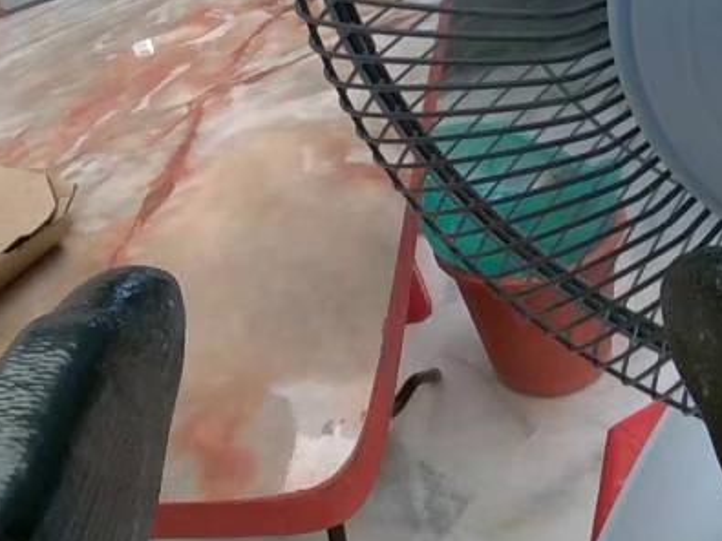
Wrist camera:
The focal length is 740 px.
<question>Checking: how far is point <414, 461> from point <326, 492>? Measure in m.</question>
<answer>About 0.911 m.</answer>
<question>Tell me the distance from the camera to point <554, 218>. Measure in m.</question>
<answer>About 0.243 m.</answer>
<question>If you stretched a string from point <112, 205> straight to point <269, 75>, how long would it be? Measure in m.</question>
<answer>About 0.138 m.</answer>
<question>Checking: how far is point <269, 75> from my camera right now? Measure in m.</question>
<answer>About 0.460 m.</answer>
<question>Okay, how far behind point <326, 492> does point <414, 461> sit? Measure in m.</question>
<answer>About 0.879 m.</answer>
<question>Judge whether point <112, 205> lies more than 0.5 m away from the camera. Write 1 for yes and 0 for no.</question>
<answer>0</answer>
